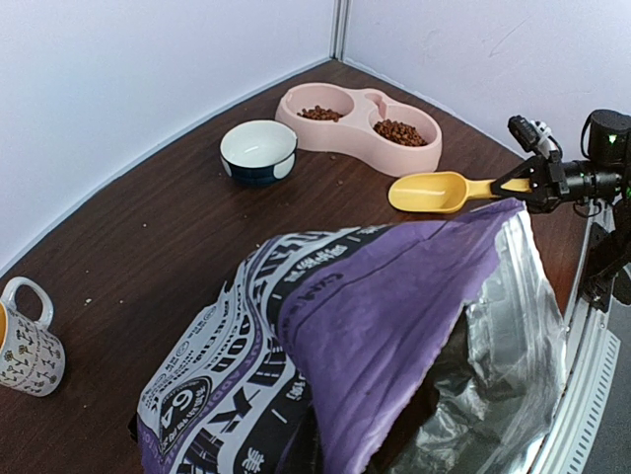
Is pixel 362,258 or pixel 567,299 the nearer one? pixel 362,258
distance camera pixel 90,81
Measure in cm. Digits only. 37.4
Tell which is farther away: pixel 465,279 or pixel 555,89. pixel 555,89
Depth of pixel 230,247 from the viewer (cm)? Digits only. 43.1
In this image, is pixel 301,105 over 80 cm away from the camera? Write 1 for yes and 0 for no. 0
